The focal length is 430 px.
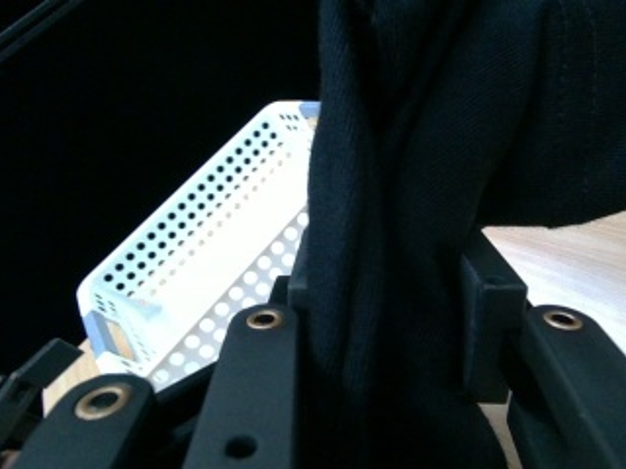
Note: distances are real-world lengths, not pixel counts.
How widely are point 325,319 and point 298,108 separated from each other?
422 millimetres

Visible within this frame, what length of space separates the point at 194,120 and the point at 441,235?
116.7 centimetres

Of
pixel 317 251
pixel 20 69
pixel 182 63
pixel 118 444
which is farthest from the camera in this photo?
pixel 182 63

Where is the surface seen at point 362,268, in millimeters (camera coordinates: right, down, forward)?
(9, 6, 72)

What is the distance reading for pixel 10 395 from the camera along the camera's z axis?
32.7 centimetres

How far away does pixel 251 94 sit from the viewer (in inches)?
47.55

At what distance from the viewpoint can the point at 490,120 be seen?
0.076m

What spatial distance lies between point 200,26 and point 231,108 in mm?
213

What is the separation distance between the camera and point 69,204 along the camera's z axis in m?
1.087

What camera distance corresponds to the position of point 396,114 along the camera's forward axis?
0.258 ft

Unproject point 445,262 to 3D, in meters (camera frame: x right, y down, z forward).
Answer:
(0.026, 0.006, 0.081)

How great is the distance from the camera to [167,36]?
41.75 inches

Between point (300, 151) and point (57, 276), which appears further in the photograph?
point (57, 276)

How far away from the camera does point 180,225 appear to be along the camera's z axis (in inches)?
19.23

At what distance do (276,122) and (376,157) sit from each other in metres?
0.455

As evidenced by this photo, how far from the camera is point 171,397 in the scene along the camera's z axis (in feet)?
0.220

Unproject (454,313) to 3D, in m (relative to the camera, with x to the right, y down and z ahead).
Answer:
(0.027, 0.015, 0.080)

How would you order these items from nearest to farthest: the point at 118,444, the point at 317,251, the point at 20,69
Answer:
the point at 118,444 → the point at 317,251 → the point at 20,69

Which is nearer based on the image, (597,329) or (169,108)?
(597,329)

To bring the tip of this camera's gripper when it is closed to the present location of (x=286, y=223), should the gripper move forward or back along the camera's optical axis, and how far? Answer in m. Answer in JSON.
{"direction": "forward", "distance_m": 0.208}

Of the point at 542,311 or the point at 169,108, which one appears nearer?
the point at 542,311

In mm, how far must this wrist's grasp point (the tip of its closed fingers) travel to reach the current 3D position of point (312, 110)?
361

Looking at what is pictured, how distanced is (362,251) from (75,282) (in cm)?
126.7

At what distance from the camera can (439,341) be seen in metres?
0.078

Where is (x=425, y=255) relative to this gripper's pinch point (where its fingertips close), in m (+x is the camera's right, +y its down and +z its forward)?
(0.004, -0.003, -0.032)

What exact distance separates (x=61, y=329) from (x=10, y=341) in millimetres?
110

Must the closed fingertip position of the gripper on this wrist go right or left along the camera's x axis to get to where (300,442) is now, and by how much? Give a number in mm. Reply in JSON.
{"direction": "left", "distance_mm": 19}
